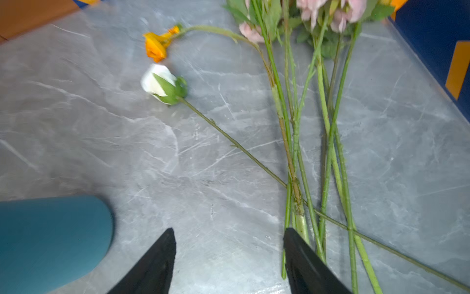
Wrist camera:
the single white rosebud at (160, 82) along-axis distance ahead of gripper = 192 mm
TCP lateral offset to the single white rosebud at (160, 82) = 97 mm to the left
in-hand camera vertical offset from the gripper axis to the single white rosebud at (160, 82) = 52 mm up
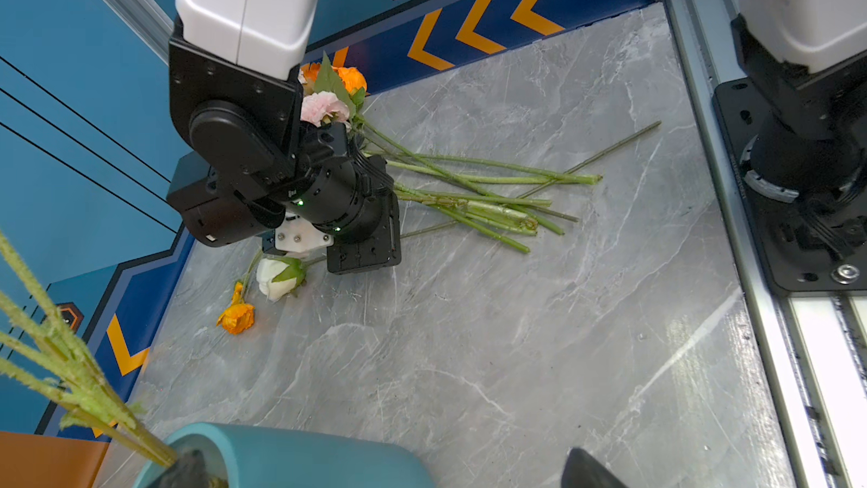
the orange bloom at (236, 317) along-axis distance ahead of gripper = 335 mm
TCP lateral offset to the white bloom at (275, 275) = 130 mm to the left
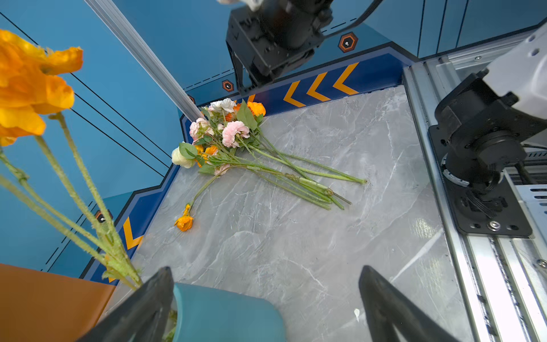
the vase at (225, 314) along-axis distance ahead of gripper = 52 mm
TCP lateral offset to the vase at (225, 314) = 40 mm to the left
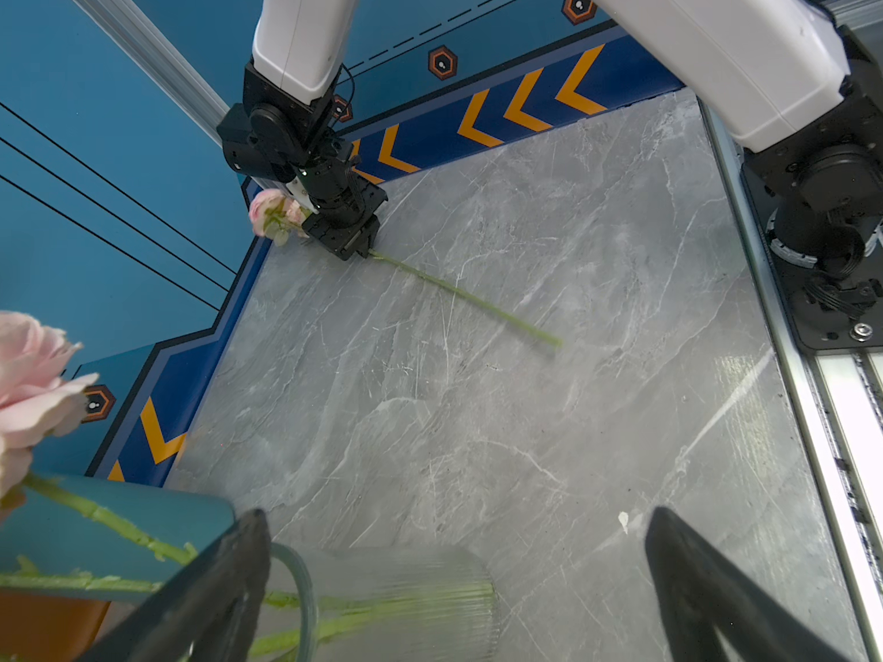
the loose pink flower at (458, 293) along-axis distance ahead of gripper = 374 mm
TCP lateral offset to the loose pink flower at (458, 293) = 5 mm to the right
